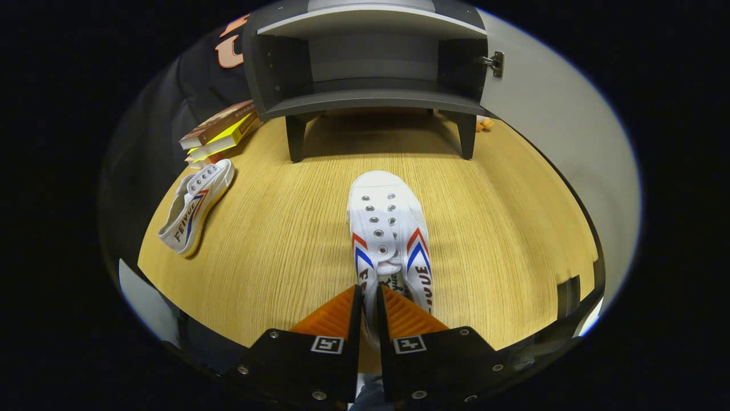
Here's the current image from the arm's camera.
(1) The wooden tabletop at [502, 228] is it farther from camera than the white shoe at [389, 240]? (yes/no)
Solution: Yes.
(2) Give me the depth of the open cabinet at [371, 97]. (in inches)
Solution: Roughly 7.9 in.
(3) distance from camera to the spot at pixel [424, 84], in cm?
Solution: Roughly 28.2 cm.
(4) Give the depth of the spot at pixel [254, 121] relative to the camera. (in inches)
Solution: Roughly 15.6 in.
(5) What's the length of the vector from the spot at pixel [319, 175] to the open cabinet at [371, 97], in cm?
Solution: Roughly 15.3 cm.
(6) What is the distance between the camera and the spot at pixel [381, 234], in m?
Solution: Roughly 0.154 m.
